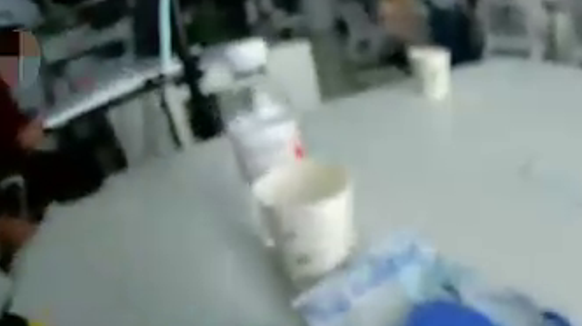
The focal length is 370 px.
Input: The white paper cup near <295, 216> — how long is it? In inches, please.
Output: 3.4 inches
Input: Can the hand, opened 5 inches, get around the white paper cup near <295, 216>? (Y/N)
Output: Y
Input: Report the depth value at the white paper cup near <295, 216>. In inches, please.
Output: 9.1 inches
